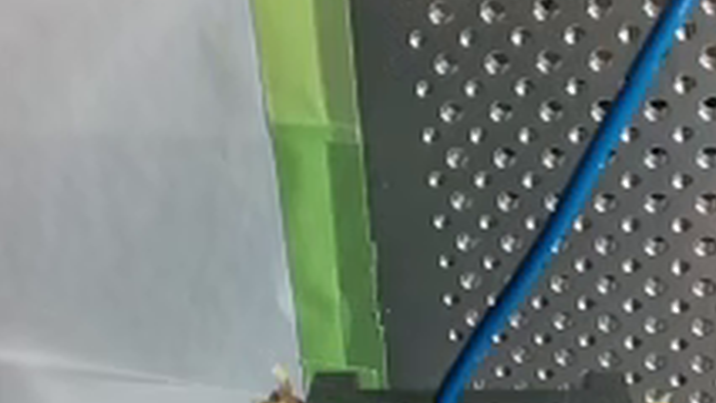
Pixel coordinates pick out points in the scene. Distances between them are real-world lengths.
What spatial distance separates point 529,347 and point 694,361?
7.3cm

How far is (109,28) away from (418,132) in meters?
0.136

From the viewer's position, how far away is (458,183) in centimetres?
42.2

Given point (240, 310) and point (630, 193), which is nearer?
point (630, 193)

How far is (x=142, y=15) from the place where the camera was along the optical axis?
0.432 meters

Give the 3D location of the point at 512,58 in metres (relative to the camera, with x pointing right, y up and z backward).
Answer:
(0.059, 0.054, -0.389)

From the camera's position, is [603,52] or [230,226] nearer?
[603,52]

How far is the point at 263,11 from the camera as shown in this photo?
0.412m

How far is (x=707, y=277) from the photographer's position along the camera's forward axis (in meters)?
0.409

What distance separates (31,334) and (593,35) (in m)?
0.354

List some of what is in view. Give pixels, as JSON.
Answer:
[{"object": "blue cable", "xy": [613, 132]}]

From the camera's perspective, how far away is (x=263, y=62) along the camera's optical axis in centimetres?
42.2

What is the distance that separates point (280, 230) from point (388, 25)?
0.113 meters

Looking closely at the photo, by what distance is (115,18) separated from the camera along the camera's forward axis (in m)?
0.437

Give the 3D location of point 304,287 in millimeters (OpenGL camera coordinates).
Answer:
(-25, -40, -474)

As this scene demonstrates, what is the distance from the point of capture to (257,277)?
482mm

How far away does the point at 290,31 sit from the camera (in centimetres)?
41.2

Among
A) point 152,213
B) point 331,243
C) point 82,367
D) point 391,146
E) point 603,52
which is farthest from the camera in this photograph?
point 82,367
